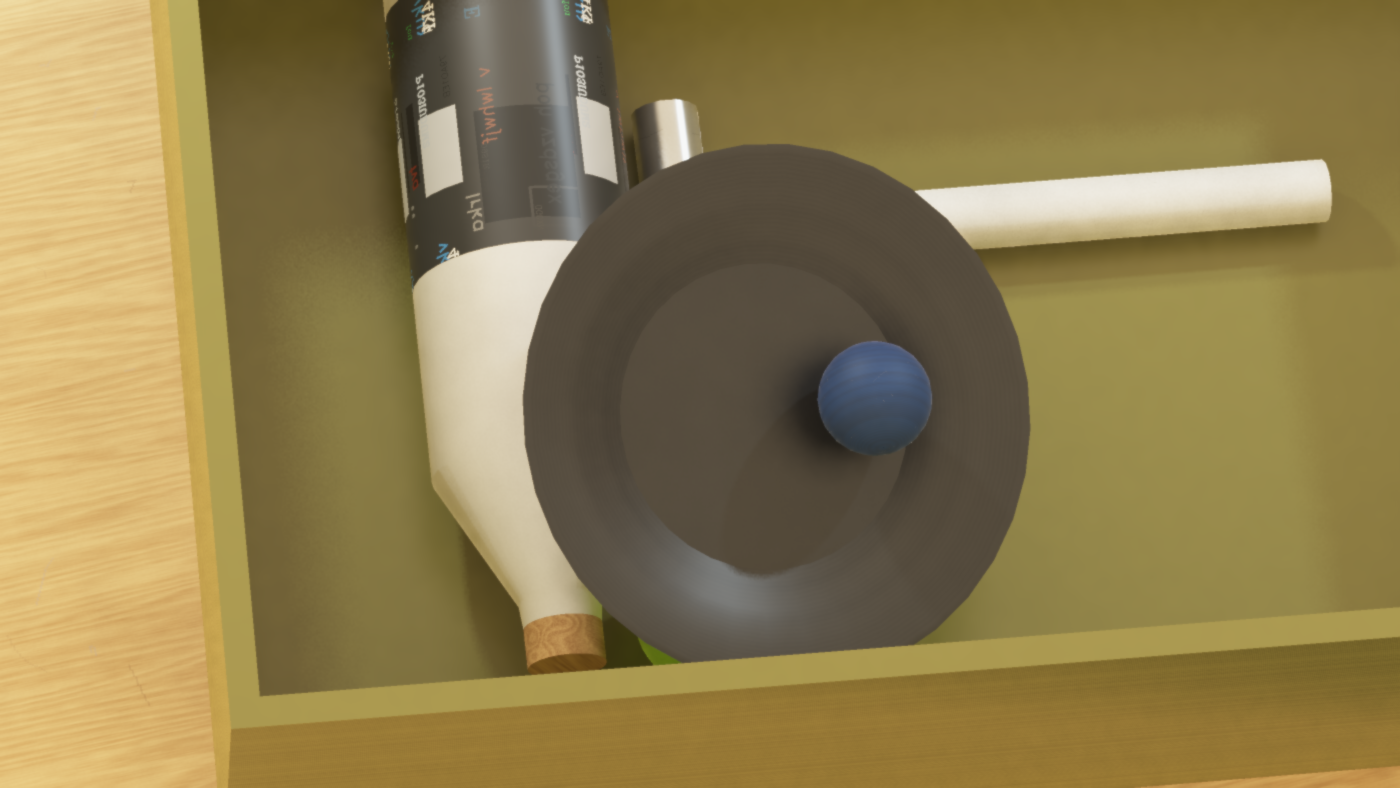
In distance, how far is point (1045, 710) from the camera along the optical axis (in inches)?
85.38

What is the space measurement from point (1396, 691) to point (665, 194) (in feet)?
1.082

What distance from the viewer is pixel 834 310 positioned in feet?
7.293

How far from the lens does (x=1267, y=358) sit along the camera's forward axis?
2.346 m

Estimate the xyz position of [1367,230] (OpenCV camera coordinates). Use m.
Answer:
(0.269, -0.066, 2.369)

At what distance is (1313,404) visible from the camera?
2340mm

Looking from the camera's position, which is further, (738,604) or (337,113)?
(337,113)

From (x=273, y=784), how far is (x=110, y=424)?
21.0cm

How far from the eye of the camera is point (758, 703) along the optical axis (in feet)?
6.956

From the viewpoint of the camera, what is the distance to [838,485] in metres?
2.218

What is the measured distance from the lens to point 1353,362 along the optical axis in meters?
2.348

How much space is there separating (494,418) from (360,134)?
0.178m

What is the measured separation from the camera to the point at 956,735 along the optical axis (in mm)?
2186

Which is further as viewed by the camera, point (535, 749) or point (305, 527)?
point (305, 527)

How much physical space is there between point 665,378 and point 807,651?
11.5 cm

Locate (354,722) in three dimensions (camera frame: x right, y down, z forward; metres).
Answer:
(-0.123, 0.117, 2.087)

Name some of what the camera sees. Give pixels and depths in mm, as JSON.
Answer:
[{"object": "ball", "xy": [874, 398], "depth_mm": 2182}]

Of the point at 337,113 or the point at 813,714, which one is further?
the point at 337,113
